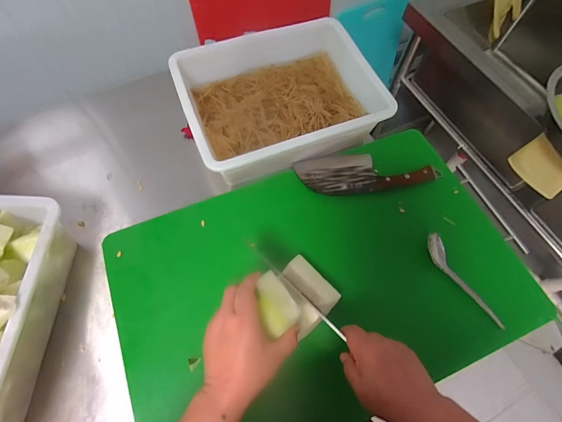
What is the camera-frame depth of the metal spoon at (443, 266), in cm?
50.1
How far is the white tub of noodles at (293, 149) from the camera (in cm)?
61.0
